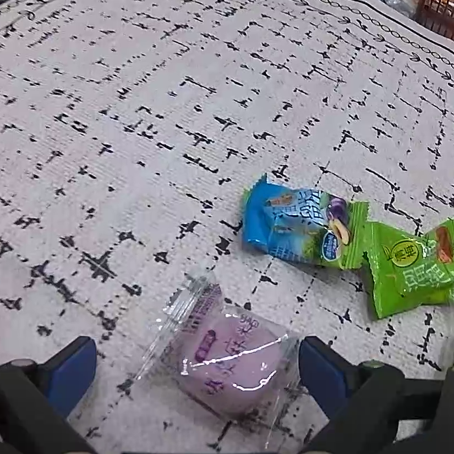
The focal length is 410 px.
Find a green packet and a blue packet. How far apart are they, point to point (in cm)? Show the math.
Green packet: pixel (427, 269), depth ≈ 17.2 cm
Blue packet: pixel (317, 227), depth ≈ 18.0 cm
Offset in the image plane ≈ 5.8 cm
Depth offset = 18.0 − 17.2 = 0.8 cm
Distance = √(offset in the image plane² + depth offset²) = √(5.8² + 0.8²) = 5.9 cm
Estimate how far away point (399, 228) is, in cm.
20.4
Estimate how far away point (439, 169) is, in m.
0.24
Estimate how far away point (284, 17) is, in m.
0.31
